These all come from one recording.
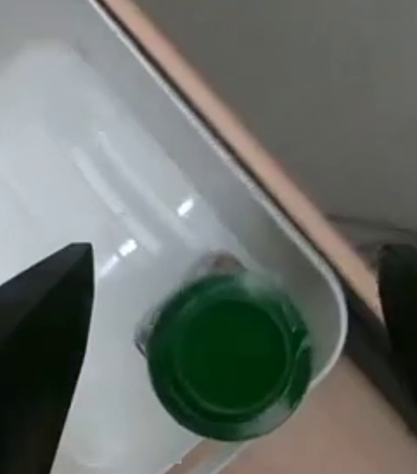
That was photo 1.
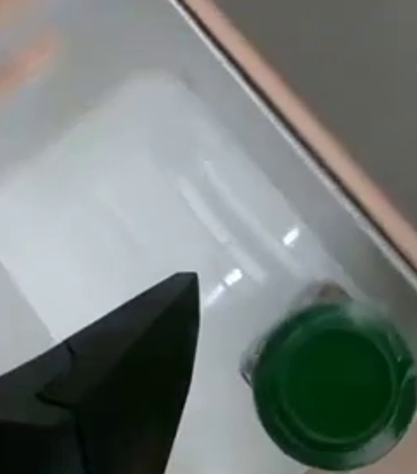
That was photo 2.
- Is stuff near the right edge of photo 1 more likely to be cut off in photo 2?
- Yes.
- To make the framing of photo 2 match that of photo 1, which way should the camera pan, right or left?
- Right.
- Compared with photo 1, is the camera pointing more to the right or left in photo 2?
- Left.
